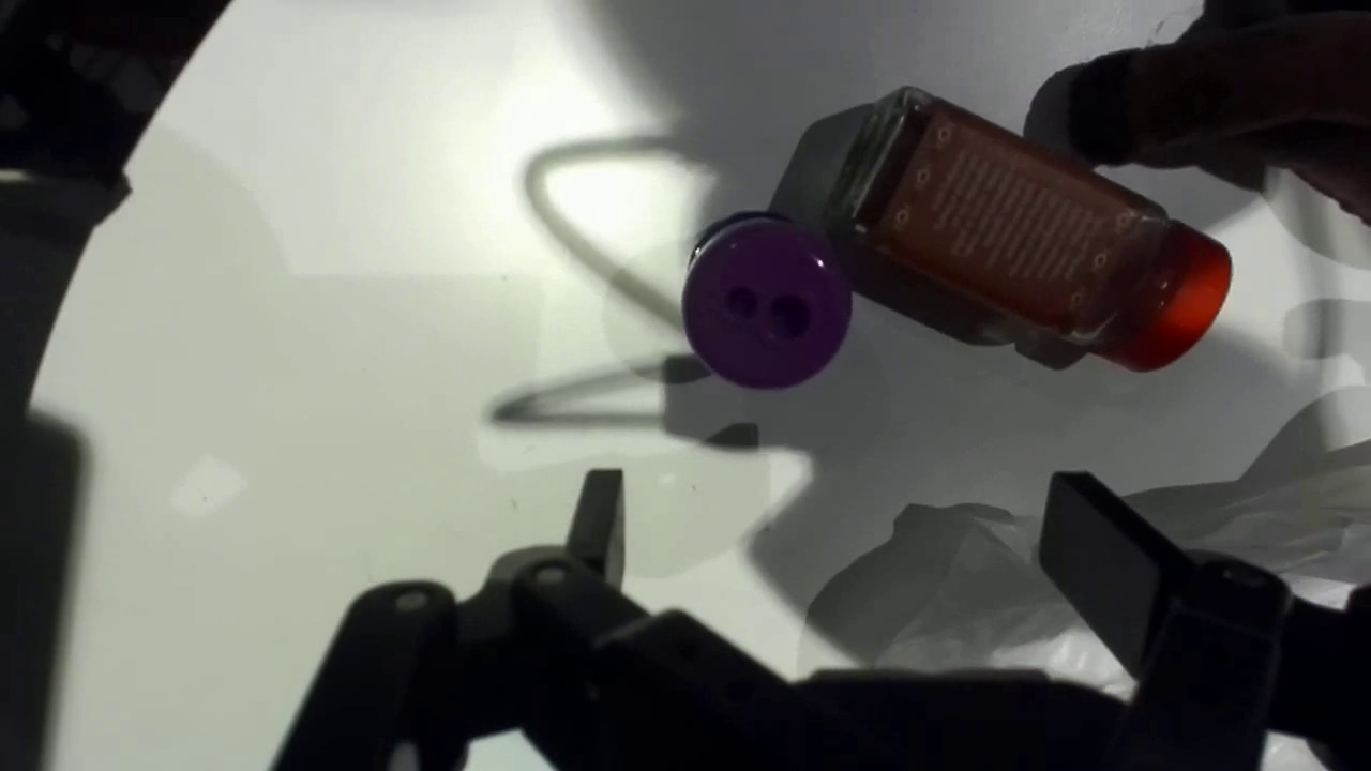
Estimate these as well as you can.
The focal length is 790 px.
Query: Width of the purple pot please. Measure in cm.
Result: 4.5 cm
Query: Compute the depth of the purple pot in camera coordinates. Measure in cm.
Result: 20.5 cm
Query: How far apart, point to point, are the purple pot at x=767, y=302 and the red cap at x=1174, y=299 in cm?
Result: 11.4 cm
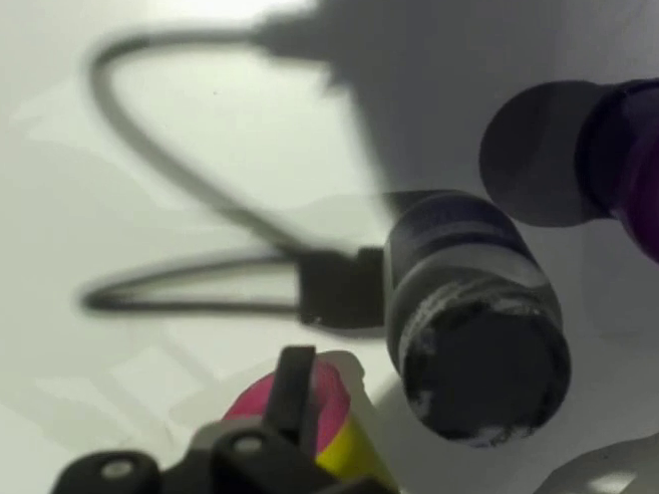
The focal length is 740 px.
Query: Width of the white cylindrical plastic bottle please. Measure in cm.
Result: 4.4 cm
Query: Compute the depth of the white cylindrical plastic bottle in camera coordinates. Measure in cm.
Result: 16.6 cm
